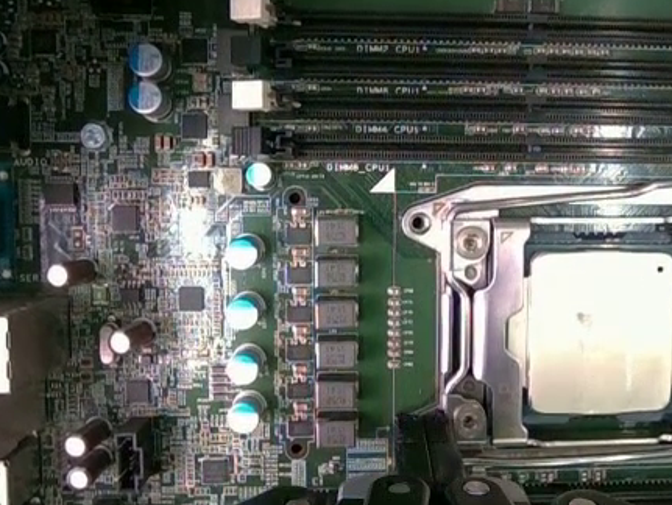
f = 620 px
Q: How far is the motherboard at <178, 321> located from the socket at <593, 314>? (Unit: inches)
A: 4.3 inches
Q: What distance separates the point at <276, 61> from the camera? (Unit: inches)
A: Maybe 5.9 inches.
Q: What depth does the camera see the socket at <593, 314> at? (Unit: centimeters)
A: I'd say 15.5 centimeters.
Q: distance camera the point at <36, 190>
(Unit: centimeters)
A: About 16.5 centimeters.
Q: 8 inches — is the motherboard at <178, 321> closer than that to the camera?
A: yes
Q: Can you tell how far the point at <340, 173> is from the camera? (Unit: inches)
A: I'd estimate 6.4 inches.
